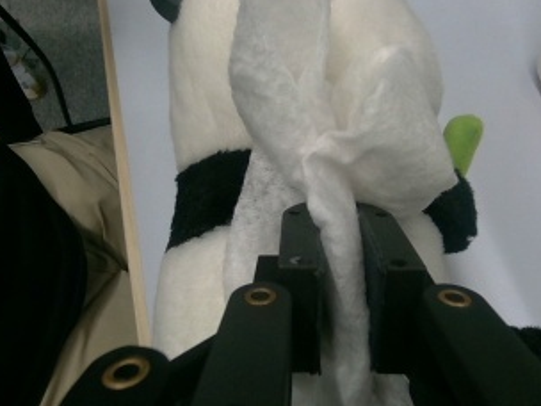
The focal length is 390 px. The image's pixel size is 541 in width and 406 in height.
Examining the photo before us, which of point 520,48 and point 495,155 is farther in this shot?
point 520,48

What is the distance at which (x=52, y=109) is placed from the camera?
121.3 centimetres

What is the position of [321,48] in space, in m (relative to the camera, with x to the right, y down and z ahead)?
(0.014, -0.042, 0.106)

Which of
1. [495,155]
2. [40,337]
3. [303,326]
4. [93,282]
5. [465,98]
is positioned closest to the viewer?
[303,326]

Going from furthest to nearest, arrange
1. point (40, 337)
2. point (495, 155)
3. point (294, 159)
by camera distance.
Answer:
point (40, 337)
point (495, 155)
point (294, 159)

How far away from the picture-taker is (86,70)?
1279 millimetres

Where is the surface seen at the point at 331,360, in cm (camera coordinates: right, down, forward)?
(1.4, 3.5, 8.4)

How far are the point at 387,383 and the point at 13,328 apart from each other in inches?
12.58

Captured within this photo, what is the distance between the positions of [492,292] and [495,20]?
241 mm

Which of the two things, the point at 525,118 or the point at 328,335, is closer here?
the point at 328,335

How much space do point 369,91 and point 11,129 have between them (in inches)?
23.75

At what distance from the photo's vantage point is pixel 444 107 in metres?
0.288

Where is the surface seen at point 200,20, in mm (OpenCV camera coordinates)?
(-25, -65, 141)

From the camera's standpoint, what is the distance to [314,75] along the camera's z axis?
0.104m

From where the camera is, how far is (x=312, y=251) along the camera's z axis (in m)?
0.081

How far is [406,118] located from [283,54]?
1.46 inches

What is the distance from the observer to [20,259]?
1.055 feet

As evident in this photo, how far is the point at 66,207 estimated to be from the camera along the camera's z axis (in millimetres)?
385

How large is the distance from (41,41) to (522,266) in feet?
5.096

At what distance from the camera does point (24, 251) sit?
0.326 meters

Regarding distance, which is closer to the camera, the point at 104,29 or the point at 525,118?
the point at 525,118

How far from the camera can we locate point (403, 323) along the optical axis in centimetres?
7.4

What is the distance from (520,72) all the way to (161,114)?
0.942 ft
